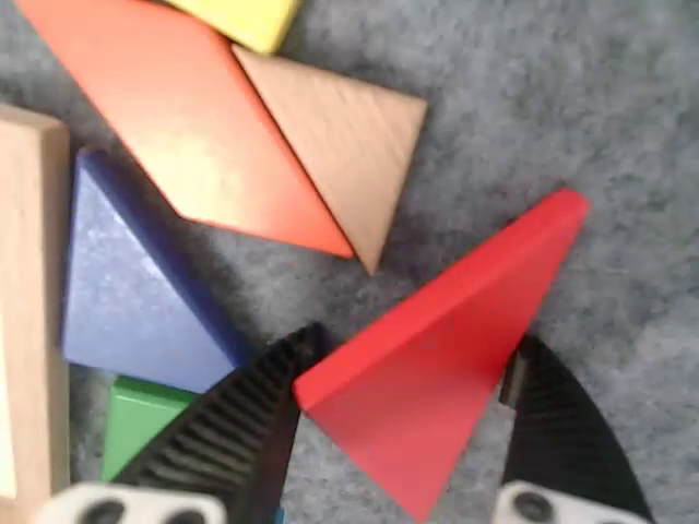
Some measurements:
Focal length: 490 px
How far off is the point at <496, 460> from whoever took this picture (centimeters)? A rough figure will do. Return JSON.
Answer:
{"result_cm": 13}
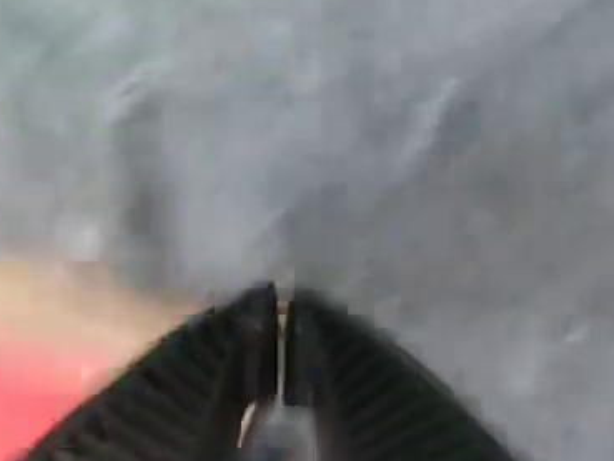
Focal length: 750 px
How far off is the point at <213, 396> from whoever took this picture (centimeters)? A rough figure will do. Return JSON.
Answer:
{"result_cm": 10}
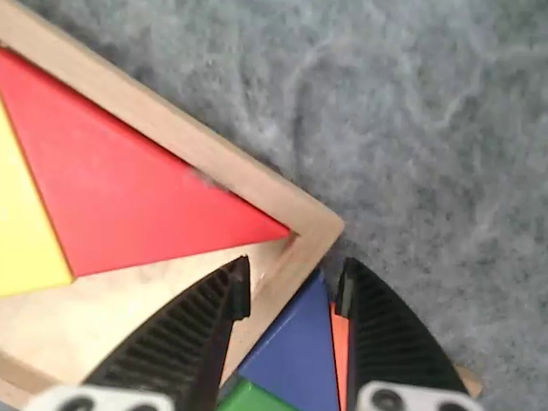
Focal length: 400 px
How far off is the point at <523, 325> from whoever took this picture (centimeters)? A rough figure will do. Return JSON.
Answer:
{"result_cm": 15}
